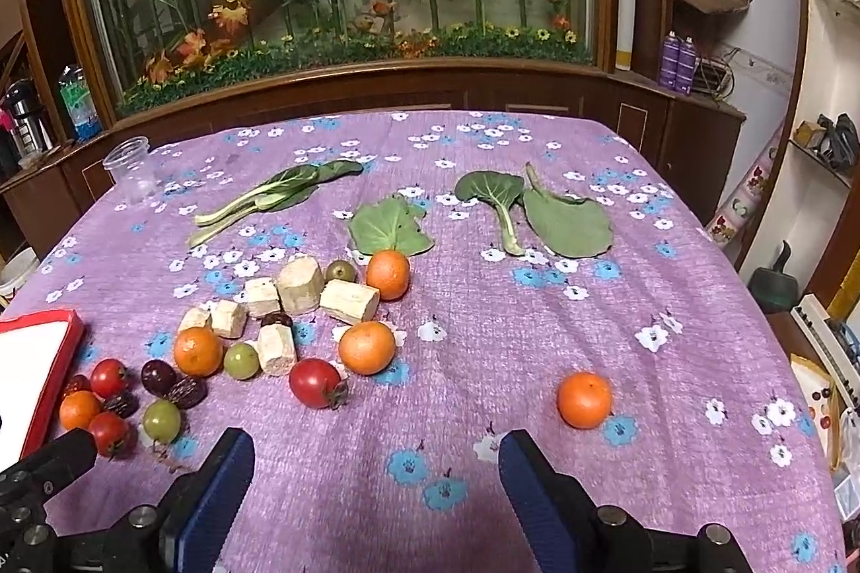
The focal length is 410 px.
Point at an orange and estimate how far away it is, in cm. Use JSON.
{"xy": [388, 273], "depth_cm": 28.8}
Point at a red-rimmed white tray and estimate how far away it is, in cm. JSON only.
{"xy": [28, 353], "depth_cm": 30.3}
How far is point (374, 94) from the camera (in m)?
1.149
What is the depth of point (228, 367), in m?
0.261
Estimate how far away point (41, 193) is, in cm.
113.7
